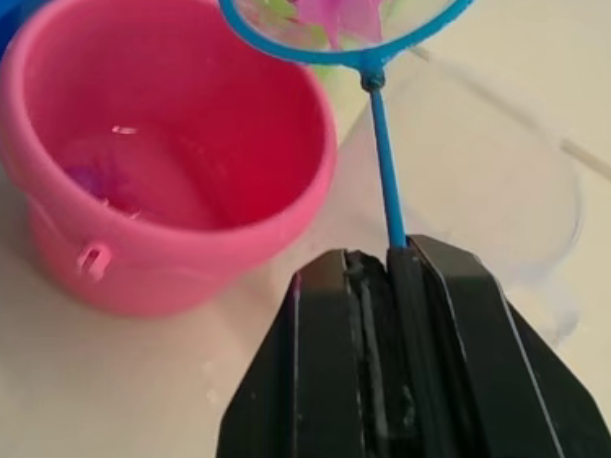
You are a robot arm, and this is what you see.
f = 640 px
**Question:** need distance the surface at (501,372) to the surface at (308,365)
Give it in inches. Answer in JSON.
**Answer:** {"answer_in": 0.7}

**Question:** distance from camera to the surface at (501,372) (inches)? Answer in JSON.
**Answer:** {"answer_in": 2.4}

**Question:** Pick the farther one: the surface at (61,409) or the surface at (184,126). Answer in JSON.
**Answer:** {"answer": "surface at (184,126)"}

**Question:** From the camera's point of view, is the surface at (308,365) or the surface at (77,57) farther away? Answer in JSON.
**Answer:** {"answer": "surface at (77,57)"}

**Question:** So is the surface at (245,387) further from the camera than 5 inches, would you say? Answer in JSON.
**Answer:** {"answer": false}

